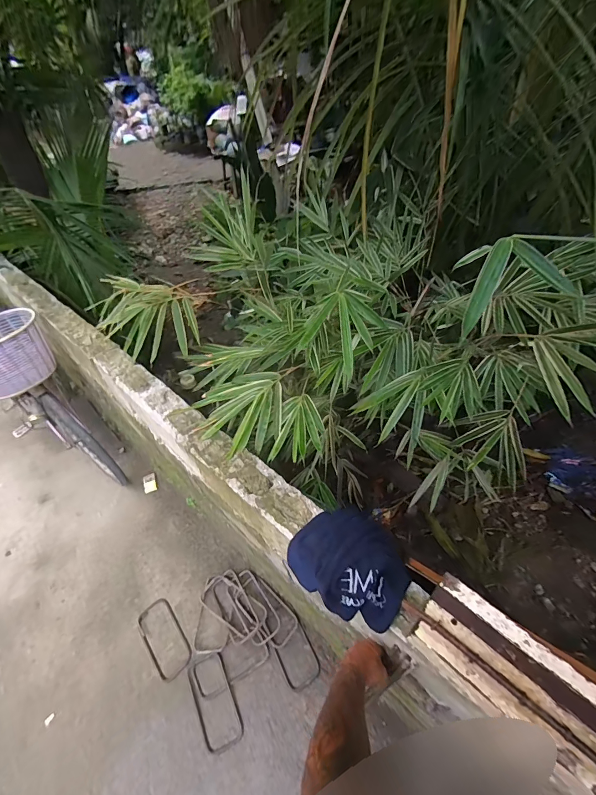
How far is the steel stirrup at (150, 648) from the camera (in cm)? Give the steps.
Edges: (148, 606), (181, 673)
Physical span ≈ 28.5 cm
Apparent span = √((181 - 148)² + (673 - 606)²) = 75 px
Focal length ≈ 350 px
Distance from the camera = focal length × physical span / apparent span = 350 × 28.5 / 75 = 133.0 cm
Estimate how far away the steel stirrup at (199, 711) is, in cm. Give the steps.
Edges: (202, 656), (228, 749)
Physical span ≈ 33.1 cm
Apparent span = √((228 - 202)² + (749 - 656)²) = 97 px
Distance from the camera = focal length × physical span / apparent span = 350 × 33.1 / 97 = 119.4 cm
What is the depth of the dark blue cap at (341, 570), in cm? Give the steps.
Edges: (298, 531), (396, 617)
Physical span ≈ 24.8 cm
Apparent span = √((396 - 298)² + (617 - 531)²) = 130 px
Distance from the camera = focal length × physical span / apparent span = 350 × 24.8 / 130 = 66.8 cm
